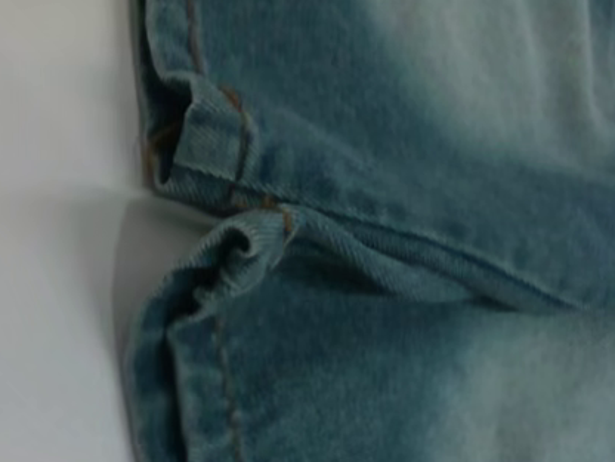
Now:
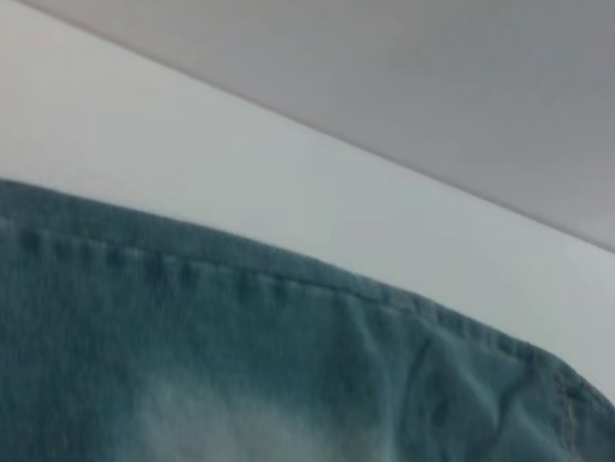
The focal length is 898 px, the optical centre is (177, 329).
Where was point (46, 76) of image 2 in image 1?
out of view
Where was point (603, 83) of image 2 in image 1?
out of view
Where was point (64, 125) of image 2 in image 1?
out of view
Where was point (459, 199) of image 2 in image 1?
out of view
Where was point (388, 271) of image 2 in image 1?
out of view
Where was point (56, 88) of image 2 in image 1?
out of view
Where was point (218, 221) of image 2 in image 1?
out of view
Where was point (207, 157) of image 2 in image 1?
out of view
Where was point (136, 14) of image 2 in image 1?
out of view
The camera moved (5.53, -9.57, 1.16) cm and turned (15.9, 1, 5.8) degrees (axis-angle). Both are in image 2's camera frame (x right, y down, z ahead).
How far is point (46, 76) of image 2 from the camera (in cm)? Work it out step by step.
Match in image 1: out of view, so can't triangulate
Depth by eye ≈ 34.2 cm
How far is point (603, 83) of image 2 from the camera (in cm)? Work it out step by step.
Match in image 1: out of view, so can't triangulate
Depth by eye ≈ 45.6 cm
